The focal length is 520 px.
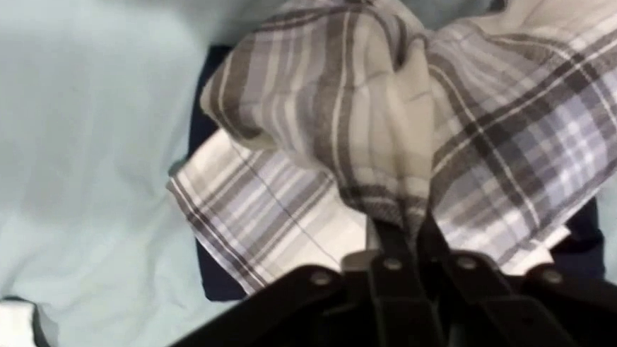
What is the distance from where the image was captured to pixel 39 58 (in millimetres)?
379

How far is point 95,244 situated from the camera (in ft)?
1.412

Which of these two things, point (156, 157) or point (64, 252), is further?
point (64, 252)

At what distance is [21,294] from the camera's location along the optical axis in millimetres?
452

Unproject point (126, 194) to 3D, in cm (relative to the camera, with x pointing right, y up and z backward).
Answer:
(-14.5, -1.7, -41.3)

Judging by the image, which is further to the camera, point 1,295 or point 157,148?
point 1,295

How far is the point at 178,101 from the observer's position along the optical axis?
38.5 cm

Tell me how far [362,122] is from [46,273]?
0.388m

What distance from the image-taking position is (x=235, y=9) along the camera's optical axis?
1.188 feet

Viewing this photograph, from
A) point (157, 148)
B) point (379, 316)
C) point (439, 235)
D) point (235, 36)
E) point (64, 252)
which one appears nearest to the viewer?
point (379, 316)

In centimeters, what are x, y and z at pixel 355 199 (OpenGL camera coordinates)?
(1.4, -0.8, -15.6)

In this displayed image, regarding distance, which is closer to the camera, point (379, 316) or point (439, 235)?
point (379, 316)

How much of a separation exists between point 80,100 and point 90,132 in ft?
0.082

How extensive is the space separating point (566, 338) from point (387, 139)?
0.255 feet

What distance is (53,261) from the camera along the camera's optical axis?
438 millimetres

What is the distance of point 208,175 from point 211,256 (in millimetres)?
74

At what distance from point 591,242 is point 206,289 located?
0.296 m

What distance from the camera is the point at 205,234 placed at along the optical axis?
0.395m

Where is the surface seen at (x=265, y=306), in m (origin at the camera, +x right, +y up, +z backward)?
(-0.009, -0.028, -0.109)

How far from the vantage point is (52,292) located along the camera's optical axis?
0.449 meters

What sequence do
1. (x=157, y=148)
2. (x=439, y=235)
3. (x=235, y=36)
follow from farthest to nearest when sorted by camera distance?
(x=157, y=148) → (x=235, y=36) → (x=439, y=235)

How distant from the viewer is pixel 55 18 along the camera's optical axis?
1.209ft

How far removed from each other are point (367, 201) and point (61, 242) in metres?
0.359
